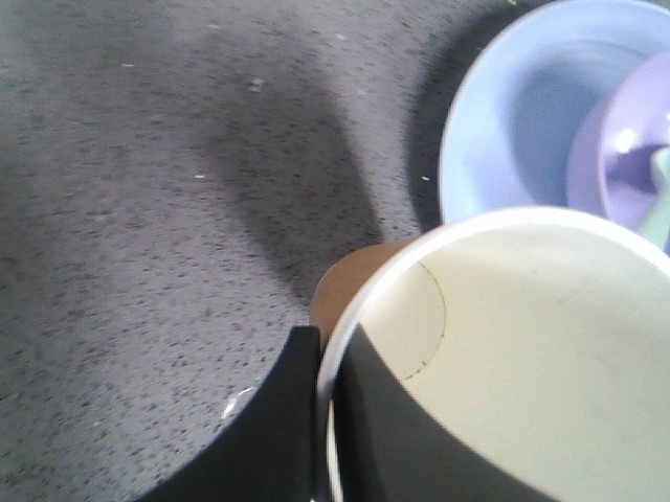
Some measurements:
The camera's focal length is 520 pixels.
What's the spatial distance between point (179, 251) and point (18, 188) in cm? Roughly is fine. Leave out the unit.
8
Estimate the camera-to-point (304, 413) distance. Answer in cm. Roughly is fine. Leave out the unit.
8
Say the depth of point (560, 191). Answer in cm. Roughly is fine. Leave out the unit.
28
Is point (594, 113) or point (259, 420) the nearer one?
point (259, 420)
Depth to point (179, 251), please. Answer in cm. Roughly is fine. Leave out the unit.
25
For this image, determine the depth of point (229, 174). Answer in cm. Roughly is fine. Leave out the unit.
26
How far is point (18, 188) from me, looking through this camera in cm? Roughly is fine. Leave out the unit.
24
